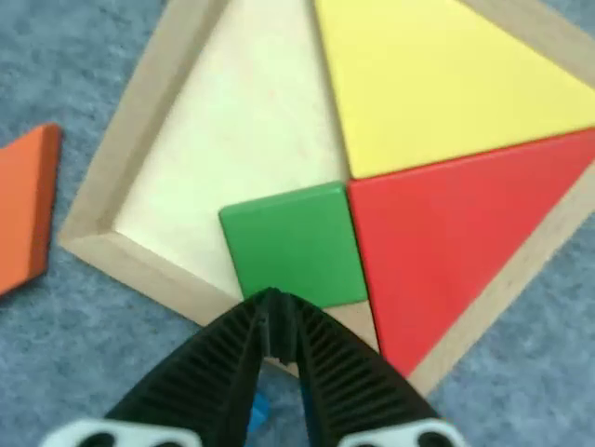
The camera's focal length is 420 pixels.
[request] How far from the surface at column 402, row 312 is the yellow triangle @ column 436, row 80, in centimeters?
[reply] 6.3 cm
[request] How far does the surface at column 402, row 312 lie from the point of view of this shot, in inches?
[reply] 4.7 in
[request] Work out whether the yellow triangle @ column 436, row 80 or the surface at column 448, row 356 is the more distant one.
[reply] the surface at column 448, row 356
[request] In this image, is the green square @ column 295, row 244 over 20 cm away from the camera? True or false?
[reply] false
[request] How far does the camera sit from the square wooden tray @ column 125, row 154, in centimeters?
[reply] 11.5 cm
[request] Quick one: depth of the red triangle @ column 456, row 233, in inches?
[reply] 4.4 in
